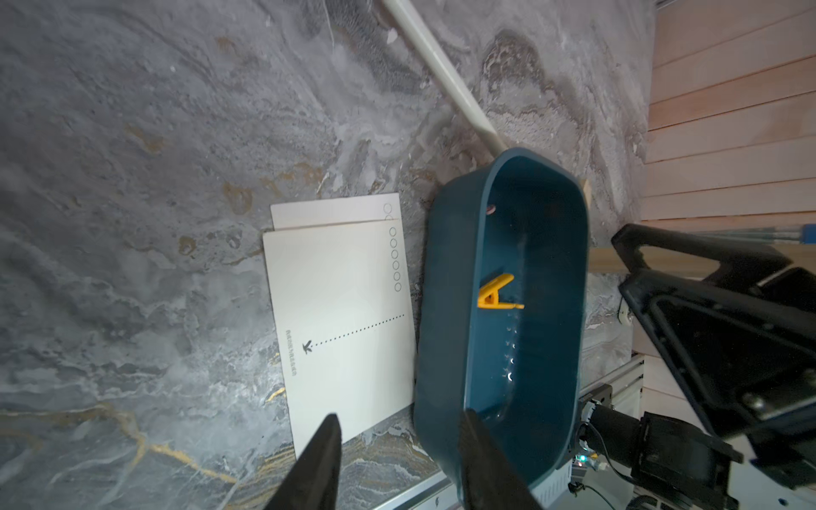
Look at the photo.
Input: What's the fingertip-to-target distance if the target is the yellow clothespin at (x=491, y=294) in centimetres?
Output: 19.7
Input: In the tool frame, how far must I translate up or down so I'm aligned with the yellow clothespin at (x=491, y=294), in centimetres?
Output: down 6.1
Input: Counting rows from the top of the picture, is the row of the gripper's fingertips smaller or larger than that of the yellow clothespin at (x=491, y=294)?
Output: larger
